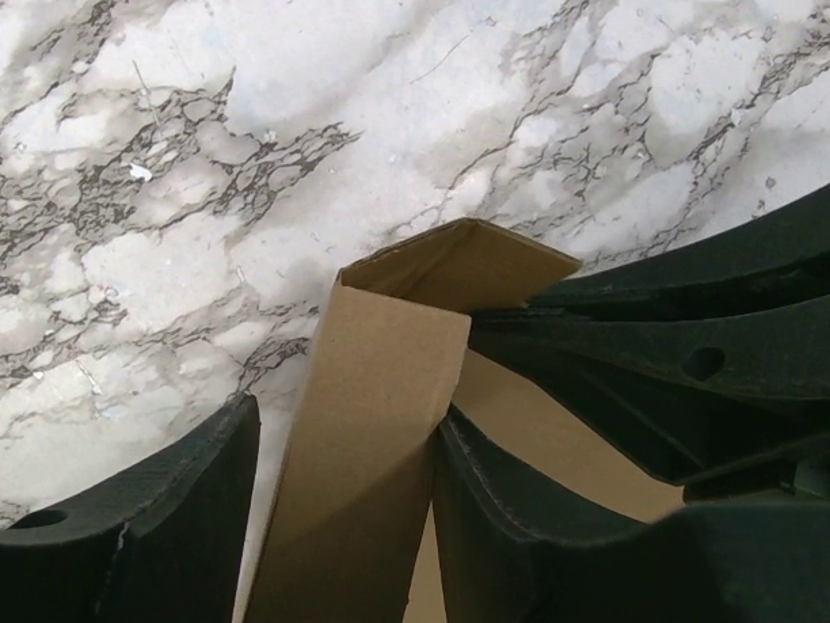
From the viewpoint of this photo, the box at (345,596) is 0.12 meters away.
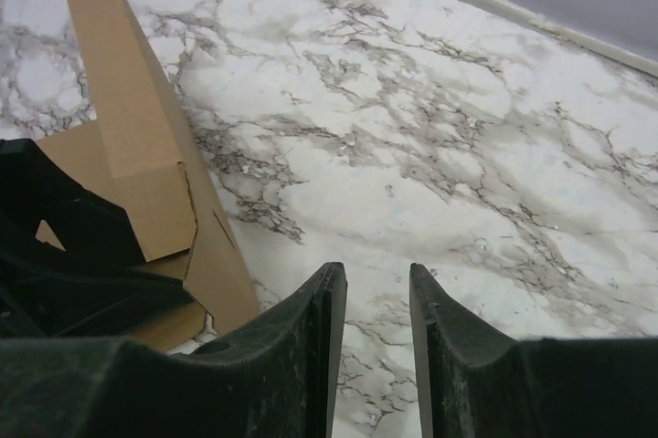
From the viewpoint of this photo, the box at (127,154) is 0.18 meters away.
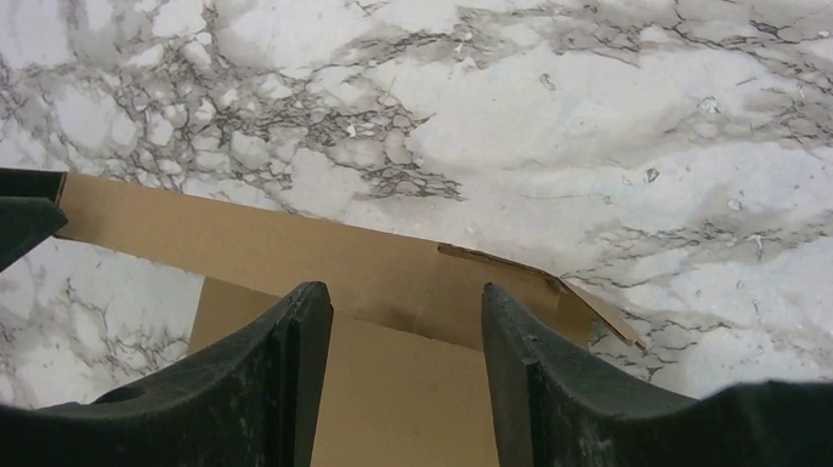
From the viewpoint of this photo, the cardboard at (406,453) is 0.30 meters away.
